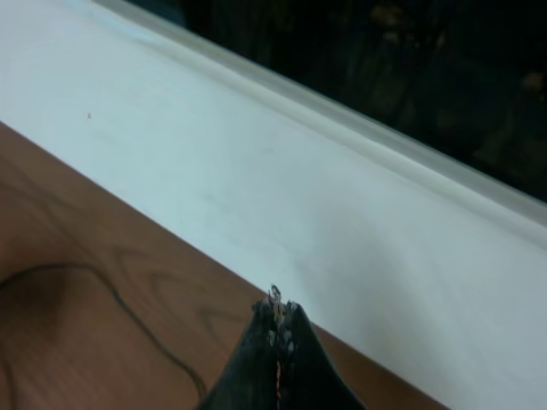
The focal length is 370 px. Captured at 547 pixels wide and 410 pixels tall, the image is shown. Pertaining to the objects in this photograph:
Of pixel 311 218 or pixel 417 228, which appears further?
pixel 311 218

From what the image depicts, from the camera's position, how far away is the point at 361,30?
1.957 ft

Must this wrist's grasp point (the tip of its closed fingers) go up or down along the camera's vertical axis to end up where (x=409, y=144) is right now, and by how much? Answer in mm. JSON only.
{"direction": "up", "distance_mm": 108}

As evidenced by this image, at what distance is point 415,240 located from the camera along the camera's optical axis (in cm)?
48.7

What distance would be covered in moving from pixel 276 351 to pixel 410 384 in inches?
26.81

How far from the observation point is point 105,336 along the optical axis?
22.41 inches

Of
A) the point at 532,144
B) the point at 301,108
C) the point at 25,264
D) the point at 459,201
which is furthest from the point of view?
the point at 25,264

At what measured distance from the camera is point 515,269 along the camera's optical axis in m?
0.439

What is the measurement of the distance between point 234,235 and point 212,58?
0.299m

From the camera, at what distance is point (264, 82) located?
480mm

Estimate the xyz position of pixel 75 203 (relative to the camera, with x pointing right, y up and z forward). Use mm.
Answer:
(-400, 4, 740)

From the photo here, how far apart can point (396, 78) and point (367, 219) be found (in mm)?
263

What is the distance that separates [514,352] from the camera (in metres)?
0.504

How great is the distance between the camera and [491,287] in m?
0.469

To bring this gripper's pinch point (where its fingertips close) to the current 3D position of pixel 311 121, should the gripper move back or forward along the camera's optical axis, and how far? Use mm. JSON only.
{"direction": "forward", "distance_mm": 366}

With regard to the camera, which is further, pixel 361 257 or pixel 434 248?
pixel 361 257

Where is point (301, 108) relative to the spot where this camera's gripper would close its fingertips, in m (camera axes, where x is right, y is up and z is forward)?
(0.036, 0.154, 0.366)

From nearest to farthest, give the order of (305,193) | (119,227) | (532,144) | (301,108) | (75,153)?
(301,108) → (305,193) → (532,144) → (119,227) → (75,153)

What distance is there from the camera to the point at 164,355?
0.572 meters

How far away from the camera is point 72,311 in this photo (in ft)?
1.915

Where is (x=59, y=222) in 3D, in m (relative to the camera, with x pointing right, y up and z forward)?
(-0.407, -0.034, 0.698)

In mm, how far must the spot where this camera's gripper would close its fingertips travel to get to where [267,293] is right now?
617

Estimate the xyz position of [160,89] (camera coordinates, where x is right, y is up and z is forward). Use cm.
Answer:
(-17.5, 17.9, 56.7)

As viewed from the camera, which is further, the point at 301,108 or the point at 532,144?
the point at 532,144

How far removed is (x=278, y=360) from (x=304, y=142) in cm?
43.9

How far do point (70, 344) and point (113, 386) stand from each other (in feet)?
0.311

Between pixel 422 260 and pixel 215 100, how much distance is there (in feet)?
1.181
